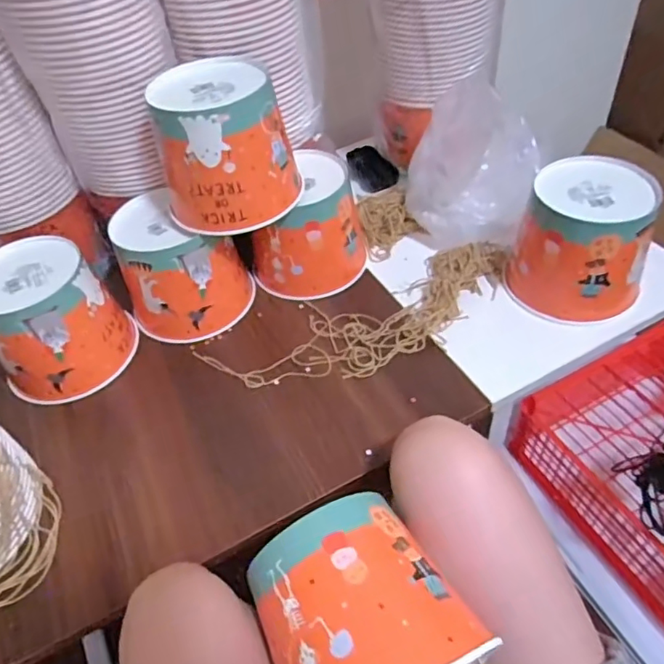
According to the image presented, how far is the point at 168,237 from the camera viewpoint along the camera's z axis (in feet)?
2.072

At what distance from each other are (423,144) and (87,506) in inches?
23.21

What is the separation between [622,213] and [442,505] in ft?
1.208

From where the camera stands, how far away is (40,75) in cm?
60.3

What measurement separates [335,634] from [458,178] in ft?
1.909

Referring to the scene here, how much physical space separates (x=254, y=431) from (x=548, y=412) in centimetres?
54.4

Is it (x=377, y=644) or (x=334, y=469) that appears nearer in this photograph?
(x=377, y=644)

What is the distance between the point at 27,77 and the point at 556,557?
0.724m

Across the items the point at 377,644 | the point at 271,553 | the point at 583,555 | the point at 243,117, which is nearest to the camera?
the point at 377,644

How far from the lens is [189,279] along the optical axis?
2.109 feet

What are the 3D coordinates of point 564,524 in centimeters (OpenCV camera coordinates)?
(38.8, 32.1, 90.7)

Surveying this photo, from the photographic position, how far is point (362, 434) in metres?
0.579

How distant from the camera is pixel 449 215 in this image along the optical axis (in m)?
0.715

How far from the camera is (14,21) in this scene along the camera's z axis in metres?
0.562

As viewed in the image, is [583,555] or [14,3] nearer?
[14,3]

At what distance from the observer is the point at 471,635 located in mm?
366

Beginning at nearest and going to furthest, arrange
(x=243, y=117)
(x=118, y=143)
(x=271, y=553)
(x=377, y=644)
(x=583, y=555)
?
(x=377, y=644)
(x=271, y=553)
(x=243, y=117)
(x=118, y=143)
(x=583, y=555)

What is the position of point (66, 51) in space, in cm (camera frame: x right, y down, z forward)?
(-29.1, -30.8, 59.6)

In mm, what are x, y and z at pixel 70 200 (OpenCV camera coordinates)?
(-340, -171, 707)

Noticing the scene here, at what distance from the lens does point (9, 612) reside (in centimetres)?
49.0

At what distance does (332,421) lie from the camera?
594 mm

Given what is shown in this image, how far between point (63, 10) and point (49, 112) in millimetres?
112

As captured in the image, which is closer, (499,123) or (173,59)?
(173,59)
